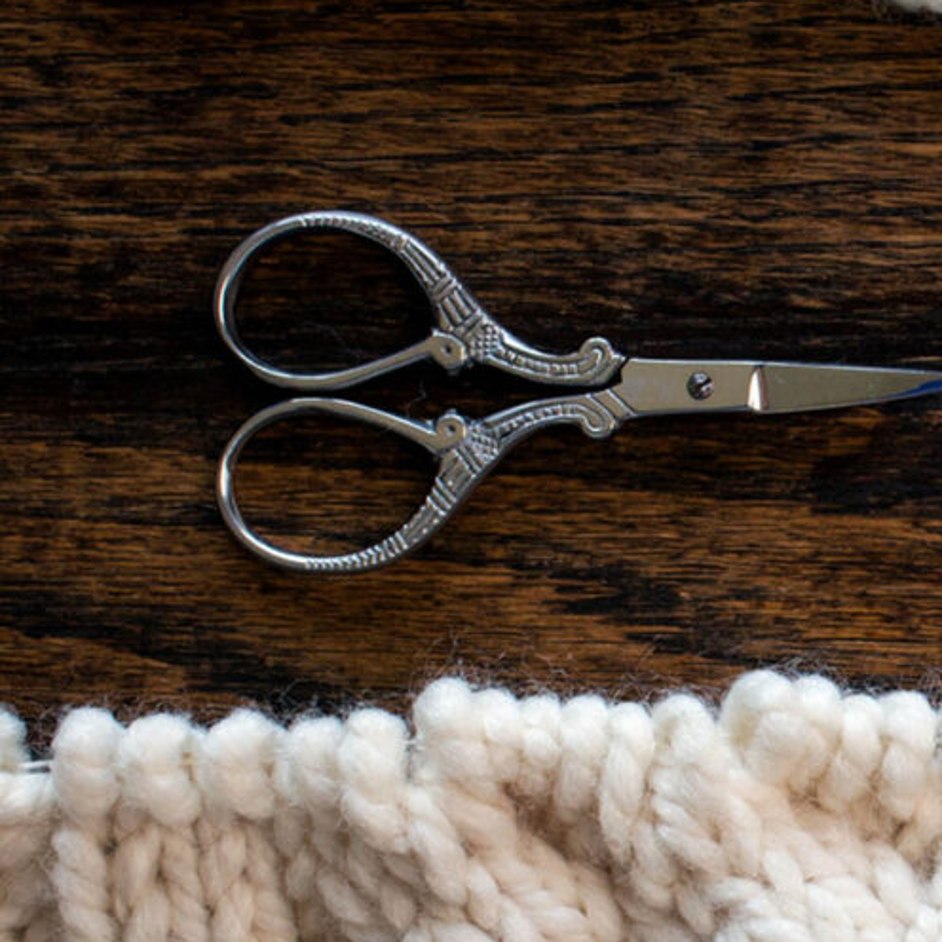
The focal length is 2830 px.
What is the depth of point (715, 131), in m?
0.343
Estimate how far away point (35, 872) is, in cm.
33.3
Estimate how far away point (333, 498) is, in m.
0.343
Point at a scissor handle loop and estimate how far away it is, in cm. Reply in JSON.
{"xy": [437, 439], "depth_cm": 33.8}
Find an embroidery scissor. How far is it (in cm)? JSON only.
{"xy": [511, 356], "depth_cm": 33.8}
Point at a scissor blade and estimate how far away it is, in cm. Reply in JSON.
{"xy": [772, 386], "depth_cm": 33.6}
